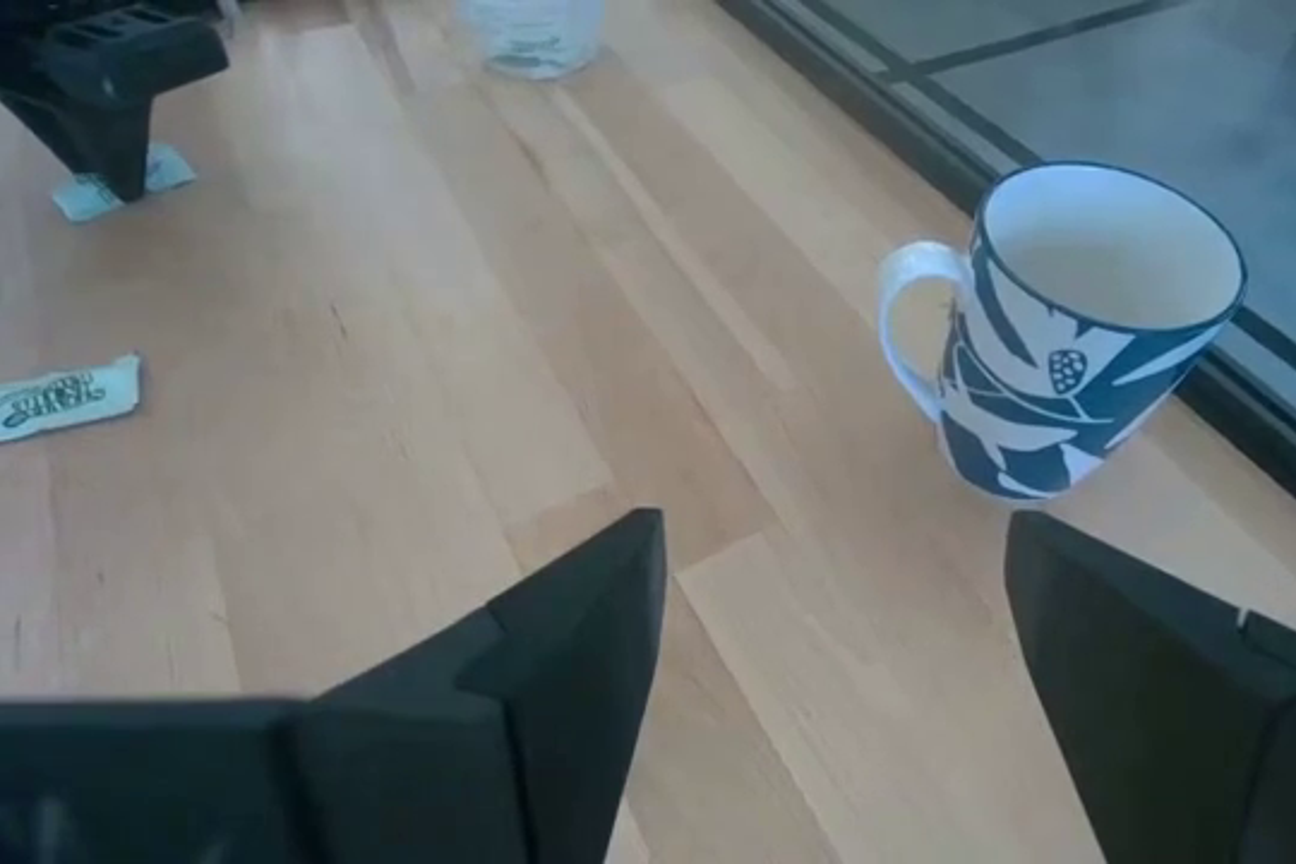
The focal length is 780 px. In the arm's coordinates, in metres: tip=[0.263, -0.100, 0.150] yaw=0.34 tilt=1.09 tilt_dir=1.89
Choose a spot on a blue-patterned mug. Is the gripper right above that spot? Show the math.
Blue-patterned mug: at (1095, 277)
Where the gripper would land: (774, 856)
Error right in the picture ≈ 0.120 m
Error up in the picture ≈ 0.183 m
Picture right, in the arm's axes = (cos(yaw), sin(yaw)) = (cos(0.34), sin(0.34)) = (0.943, 0.333)
Picture up, in the arm's axes = (-sin(yaw), cos(yaw)) = (-0.333, 0.943)
Move = error right * picture right + error up * picture up = 0.120 * (0.943, 0.333) + 0.183 * (-0.333, 0.943) = (0.052, 0.213) m
New position = tip + move = (0.263, -0.100) + (0.052, 0.213) = (0.315, 0.113) m
Length of the move = sqrt(0.052^2 + 0.213^2) = 0.219 m
Lined up (within 0.02 m)? 0.219 >= 0.02, so no
